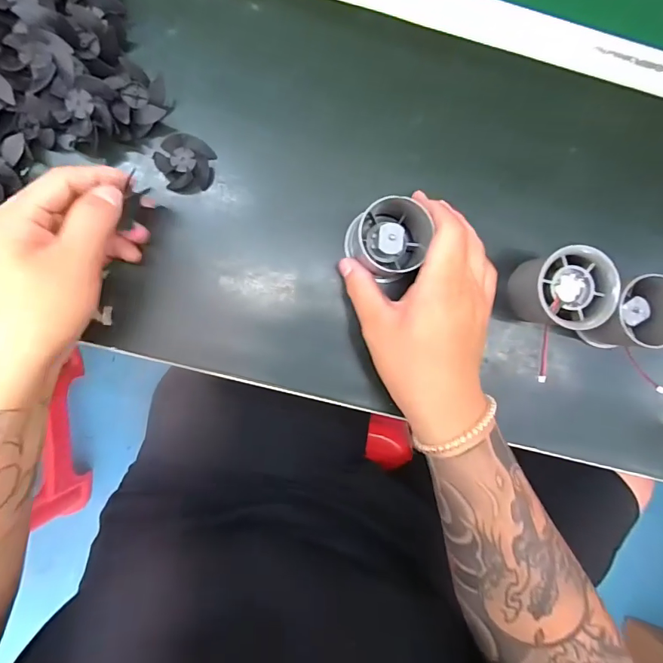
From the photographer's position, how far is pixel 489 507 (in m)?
0.302

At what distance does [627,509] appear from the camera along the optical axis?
53.9cm

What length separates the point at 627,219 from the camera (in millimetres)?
368

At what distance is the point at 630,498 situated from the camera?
533mm

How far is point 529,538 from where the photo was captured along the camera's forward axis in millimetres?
306

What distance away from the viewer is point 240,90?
0.343 m

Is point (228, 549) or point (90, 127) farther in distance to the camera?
point (228, 549)

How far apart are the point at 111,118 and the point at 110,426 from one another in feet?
3.046

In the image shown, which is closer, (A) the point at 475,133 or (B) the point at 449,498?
(B) the point at 449,498

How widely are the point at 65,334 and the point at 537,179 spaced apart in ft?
1.219

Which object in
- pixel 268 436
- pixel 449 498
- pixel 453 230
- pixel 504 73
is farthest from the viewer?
pixel 268 436

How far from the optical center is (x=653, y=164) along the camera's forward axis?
0.361m

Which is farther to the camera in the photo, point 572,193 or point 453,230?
point 572,193

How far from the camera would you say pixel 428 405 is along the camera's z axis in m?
0.294

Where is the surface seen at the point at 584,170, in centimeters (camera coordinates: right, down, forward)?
(20.6, -13.2, 36.1)

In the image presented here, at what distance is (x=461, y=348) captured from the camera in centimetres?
29.4

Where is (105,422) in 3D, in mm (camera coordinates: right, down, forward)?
(-529, 210, 1062)

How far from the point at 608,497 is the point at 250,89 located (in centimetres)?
59.3

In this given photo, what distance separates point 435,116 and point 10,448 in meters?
0.393

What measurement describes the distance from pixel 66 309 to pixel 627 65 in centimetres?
44.7

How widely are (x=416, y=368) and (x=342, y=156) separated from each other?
0.678 ft

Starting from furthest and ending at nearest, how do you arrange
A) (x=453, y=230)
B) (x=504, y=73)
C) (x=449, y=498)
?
(x=504, y=73)
(x=449, y=498)
(x=453, y=230)

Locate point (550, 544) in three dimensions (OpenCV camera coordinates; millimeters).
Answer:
(149, 143, 318)
